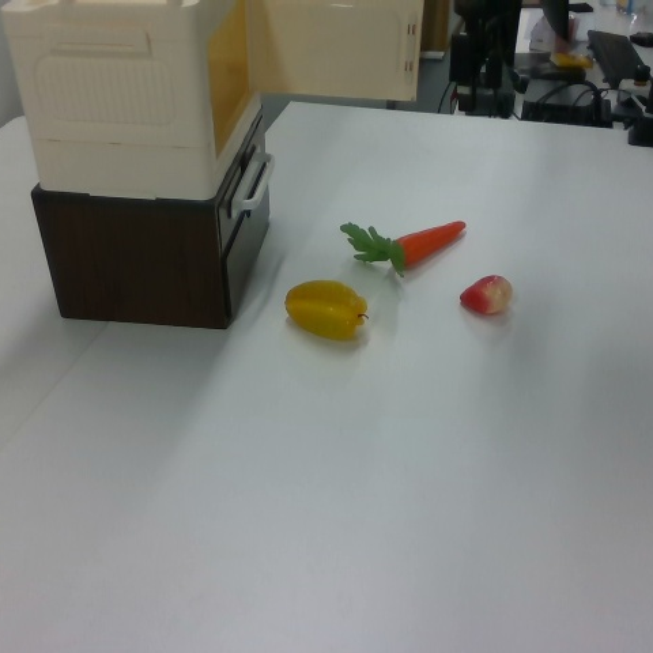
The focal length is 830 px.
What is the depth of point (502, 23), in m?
1.119
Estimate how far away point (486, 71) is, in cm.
115.2
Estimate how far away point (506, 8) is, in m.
1.037
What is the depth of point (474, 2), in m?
1.028
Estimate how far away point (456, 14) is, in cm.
105.6
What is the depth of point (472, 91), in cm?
108.0
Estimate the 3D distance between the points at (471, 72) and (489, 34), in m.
0.057
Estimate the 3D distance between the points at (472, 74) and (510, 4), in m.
0.094
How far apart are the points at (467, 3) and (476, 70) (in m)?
0.082
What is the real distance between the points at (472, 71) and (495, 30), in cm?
6.7
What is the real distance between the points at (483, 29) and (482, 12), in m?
0.027
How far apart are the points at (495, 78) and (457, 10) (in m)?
0.136
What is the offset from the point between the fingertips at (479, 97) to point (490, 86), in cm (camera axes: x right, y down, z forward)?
2.2, -2.3, 2.9
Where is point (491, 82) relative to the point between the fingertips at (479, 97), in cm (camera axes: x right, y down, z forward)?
2.3, -2.8, 2.5
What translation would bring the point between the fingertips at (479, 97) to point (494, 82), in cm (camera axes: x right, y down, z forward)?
2.6, -2.7, 2.3
